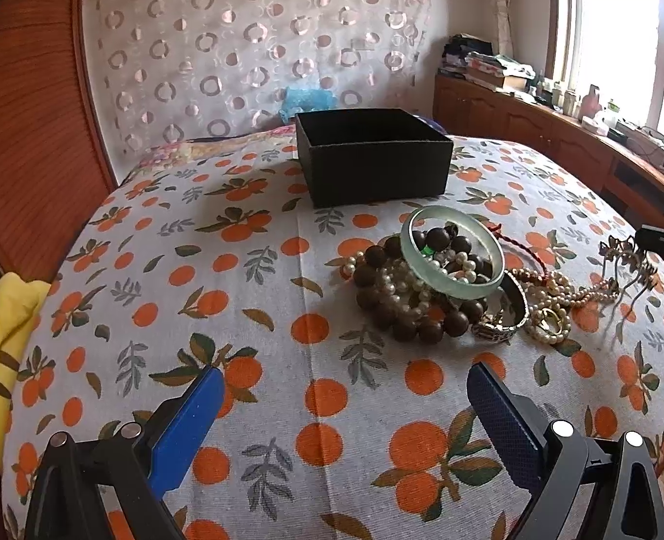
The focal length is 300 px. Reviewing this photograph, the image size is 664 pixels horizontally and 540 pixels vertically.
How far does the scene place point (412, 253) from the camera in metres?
0.162

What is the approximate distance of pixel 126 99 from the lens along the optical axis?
4.705 feet

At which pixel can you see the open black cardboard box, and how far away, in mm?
(371, 155), 227 mm

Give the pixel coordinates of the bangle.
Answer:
(453, 252)

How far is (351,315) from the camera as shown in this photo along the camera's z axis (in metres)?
0.171

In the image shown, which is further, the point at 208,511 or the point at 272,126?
the point at 272,126

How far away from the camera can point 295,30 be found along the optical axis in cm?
148.5

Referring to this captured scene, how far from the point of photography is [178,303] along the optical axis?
0.181 metres

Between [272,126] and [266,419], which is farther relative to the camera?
[272,126]

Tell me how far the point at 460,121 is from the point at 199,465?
2.212 meters

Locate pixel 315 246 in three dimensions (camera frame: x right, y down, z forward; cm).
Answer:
(-1.2, -1.7, 21.7)

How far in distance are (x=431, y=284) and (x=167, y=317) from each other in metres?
0.163

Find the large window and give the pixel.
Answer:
[648,42]

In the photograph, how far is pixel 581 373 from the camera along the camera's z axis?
4.98 inches

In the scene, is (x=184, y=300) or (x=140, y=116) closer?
(x=184, y=300)

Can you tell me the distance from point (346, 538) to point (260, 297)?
142 millimetres

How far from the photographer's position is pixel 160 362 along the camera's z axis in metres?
0.148

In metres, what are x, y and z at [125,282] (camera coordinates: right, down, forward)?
(-0.164, 0.008, 0.197)

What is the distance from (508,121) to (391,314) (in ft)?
5.720

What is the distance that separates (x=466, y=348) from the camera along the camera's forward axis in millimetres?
150
